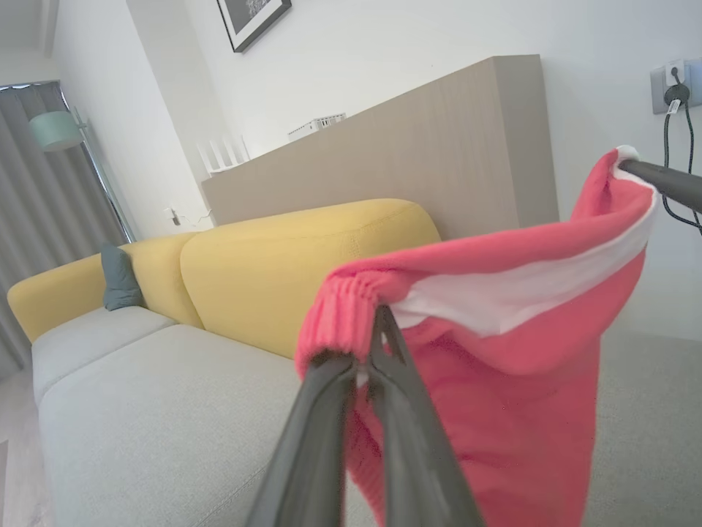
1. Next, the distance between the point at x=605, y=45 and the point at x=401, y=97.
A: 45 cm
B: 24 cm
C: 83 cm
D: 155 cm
A
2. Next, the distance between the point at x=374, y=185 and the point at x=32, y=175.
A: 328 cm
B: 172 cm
A
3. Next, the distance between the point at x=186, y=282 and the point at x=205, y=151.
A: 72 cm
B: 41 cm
A
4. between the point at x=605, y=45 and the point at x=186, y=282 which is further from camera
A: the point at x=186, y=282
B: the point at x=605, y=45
A
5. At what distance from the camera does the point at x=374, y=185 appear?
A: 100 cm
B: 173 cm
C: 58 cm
A
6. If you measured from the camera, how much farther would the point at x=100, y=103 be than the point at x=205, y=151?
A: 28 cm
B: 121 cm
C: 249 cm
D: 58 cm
D
